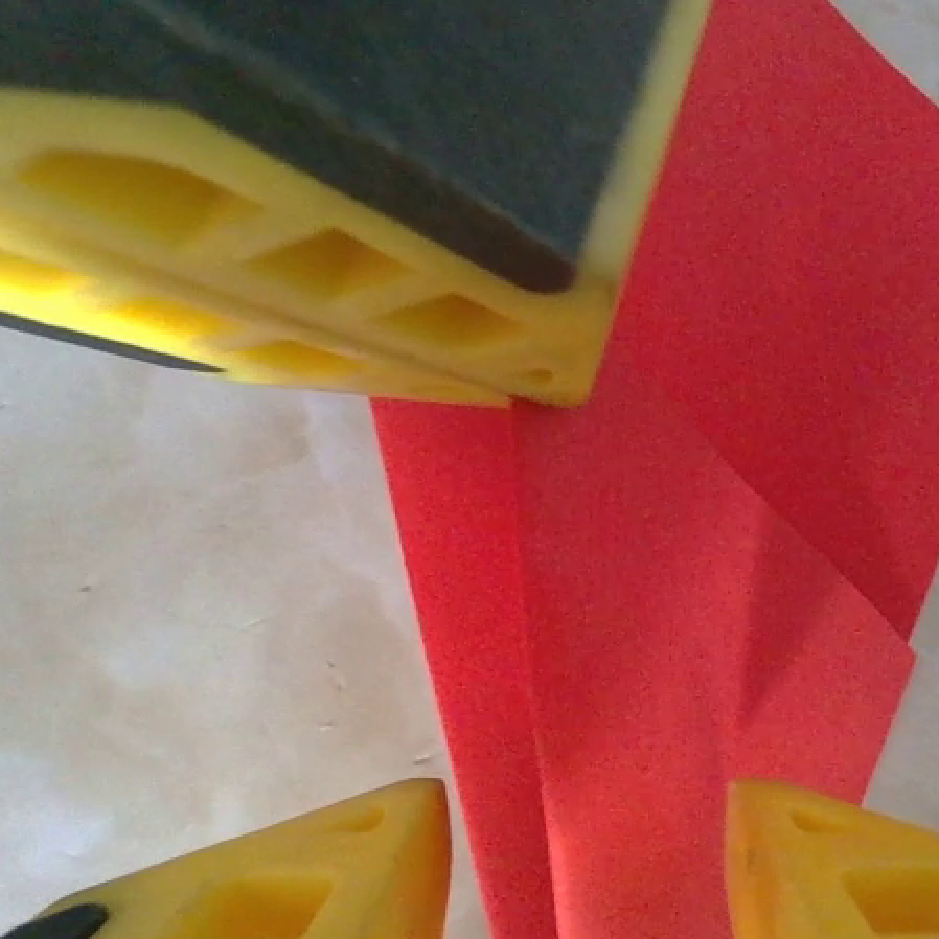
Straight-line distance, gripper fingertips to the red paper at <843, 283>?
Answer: 11.1 cm
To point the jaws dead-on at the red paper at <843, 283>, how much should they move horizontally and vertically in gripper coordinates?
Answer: right: 4.9 cm, up: 4.4 cm
